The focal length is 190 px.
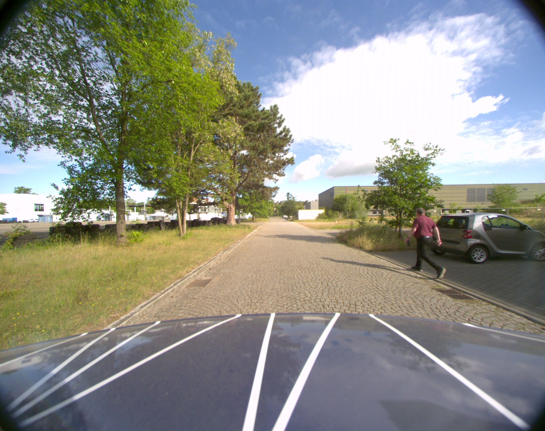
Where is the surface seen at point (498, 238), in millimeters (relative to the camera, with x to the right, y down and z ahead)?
(6818, 628, 5805)

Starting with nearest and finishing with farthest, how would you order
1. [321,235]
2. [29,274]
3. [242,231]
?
[29,274] < [321,235] < [242,231]

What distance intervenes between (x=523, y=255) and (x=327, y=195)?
213 feet

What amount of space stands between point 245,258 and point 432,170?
9867 mm

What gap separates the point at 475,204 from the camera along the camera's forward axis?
5996 cm

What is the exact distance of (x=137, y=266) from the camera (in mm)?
5024

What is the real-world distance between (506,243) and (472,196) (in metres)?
77.8

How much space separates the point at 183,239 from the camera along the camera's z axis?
10.4 meters

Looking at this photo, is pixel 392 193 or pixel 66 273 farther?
pixel 392 193

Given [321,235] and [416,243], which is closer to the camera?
[416,243]

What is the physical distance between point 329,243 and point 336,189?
53.1 m

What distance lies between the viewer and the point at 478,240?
19.1 feet

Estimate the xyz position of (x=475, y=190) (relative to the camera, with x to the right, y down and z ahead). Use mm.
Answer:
(63506, -8528, 60164)

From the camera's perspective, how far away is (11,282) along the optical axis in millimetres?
4112

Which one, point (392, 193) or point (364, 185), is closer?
point (392, 193)

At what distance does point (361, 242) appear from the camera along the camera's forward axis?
9.46m

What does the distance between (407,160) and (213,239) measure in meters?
11.0

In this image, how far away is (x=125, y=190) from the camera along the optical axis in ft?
28.8

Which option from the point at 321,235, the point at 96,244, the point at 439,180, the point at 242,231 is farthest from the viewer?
the point at 242,231

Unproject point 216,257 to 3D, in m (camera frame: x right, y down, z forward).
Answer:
(-2.24, 1.57, 7.54)

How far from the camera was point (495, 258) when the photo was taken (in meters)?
5.84

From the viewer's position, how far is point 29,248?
7.27 m

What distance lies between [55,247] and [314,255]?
10.4 meters
